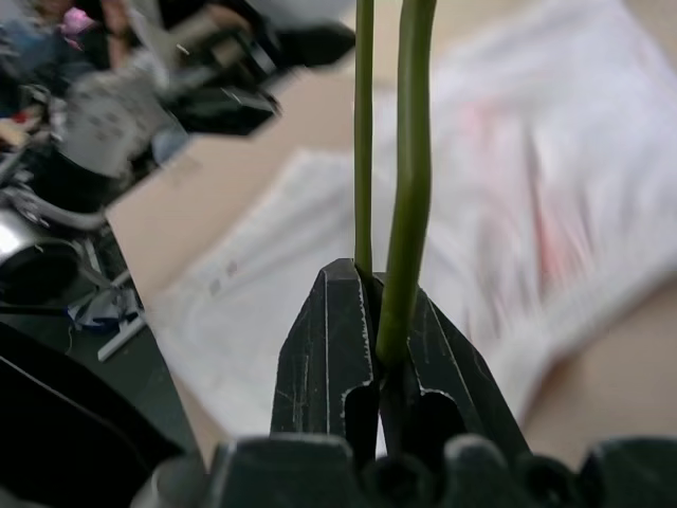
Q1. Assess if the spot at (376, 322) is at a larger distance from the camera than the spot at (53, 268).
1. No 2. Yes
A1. 1.

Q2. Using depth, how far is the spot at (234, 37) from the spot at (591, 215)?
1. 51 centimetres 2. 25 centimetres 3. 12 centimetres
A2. 2.

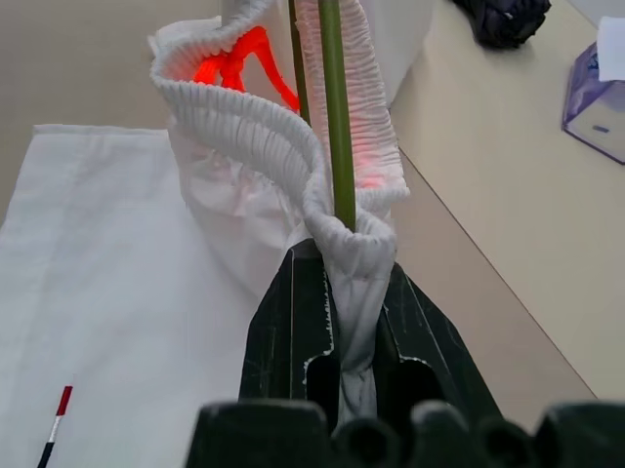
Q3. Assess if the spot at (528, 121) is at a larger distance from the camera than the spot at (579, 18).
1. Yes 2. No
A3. 2.

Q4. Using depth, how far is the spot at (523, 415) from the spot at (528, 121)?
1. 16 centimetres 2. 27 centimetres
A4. 2.

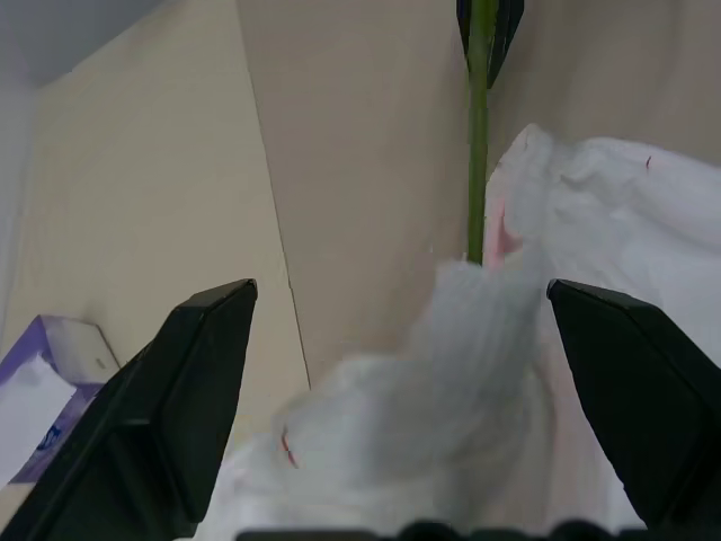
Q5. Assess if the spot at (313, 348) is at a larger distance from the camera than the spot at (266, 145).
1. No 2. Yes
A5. 1.

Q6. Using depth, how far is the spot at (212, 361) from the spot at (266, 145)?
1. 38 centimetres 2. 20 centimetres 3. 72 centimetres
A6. 1.

